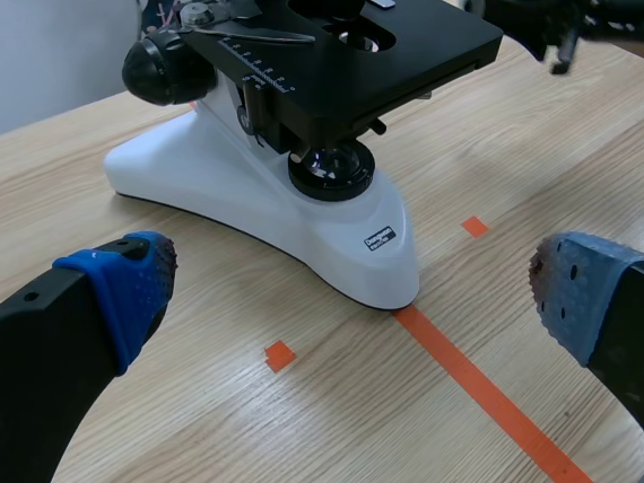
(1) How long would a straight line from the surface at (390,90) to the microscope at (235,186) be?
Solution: About 160 mm.
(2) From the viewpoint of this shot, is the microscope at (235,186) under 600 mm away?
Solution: Yes.
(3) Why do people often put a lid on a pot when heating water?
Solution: The lid keeps heat in, so the water boils faster.
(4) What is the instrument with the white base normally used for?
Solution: Looking at very small things
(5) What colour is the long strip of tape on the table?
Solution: Orange
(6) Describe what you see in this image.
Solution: A microscope with a white base and a black stage stands on a light wood-grain table marked with orange tape, with a gripper's two blue-tipped fingers on either side.
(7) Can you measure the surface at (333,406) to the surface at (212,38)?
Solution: About 244 mm.
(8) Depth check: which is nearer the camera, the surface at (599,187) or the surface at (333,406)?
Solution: The surface at (333,406).
